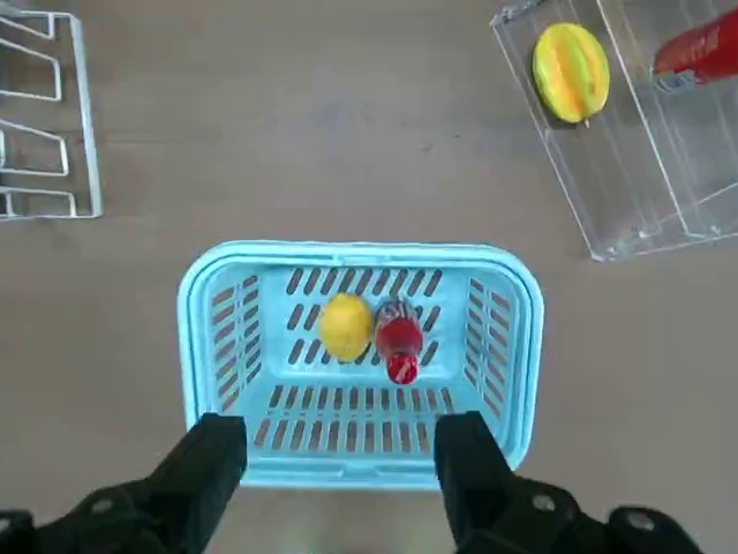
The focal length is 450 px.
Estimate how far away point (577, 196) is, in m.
0.54
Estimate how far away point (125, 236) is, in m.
0.56
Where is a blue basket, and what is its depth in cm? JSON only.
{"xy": [329, 424], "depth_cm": 49.3}
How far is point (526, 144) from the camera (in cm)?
53.1
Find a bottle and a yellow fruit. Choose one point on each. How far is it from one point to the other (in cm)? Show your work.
Bottle: at (398, 335), depth ≈ 43.5 cm
Yellow fruit: at (570, 60), depth ≈ 45.7 cm
Offset in the image plane ≈ 33.3 cm
Depth offset = 45.7 − 43.5 = 2.2 cm
Distance = √(offset in the image plane² + depth offset²) = √(33.3² + 2.2²) = 33.4 cm
